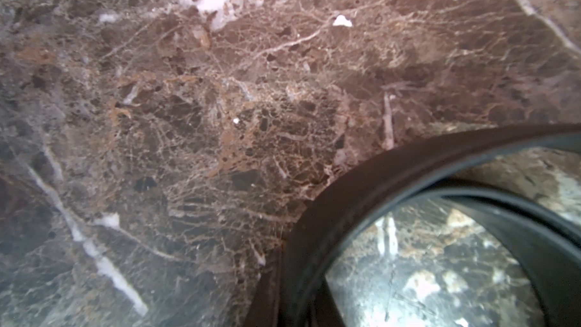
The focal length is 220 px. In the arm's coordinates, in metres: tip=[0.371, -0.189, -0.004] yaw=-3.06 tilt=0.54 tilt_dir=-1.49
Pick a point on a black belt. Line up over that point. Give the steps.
Black belt: pixel (297, 298)
Going straight down, the gripper lands at: (292, 260)
Error right in the picture ~ 0.002 m
Error up in the picture ~ 0.000 m
Picture right, in the arm's axes = (cos(yaw), sin(yaw)) = (cos(-3.06), sin(-3.06)) = (-0.997, -0.082)
Picture up, in the arm's axes = (-sin(yaw), cos(yaw)) = (0.082, -0.997)
Move = error right * picture right + error up * picture up = 0.002 * (-0.997, -0.082) + 0.000 * (0.082, -0.997) = (-0.002, 0.000) m
Goal = tip + move = (0.371, -0.189) + (-0.002, 0.000) = (0.369, -0.189) m
Distance to move = sqrt((-0.002)**2 + 0.000**2) = 0.002 m
Already lined up (within 0.02 m)? 0.002 < 0.02, so yes
